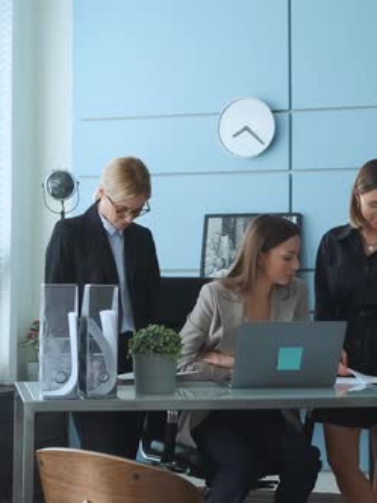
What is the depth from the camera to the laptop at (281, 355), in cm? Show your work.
Opposite edges: (234, 353), (342, 353)
Real span across the line of sight ≈ 29.9 cm
Apparent span = 342 − 234 = 108 px
Focal length ≈ 1000 px
Distance = focal length × real span ÷ apparent span = 1000 × 29.9 ÷ 108 = 276.9 cm
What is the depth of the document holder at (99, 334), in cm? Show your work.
Opposite edges: (99, 284), (98, 398)
Real span across the line of sight ≈ 29.4 cm
Apparent span = √((99 − 98)² + (398 − 284)²) = 114 px
Distance = focal length × real span ÷ apparent span = 1000 × 29.4 ÷ 114 = 257.9 cm
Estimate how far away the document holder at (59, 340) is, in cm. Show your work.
Opposite edges: (59, 283), (58, 398)
Real span across the line of sight ≈ 29.6 cm
Apparent span = √((59 − 58)² + (398 − 283)²) = 115 px
Distance = focal length × real span ÷ apparent span = 1000 × 29.6 ÷ 115 = 257.4 cm
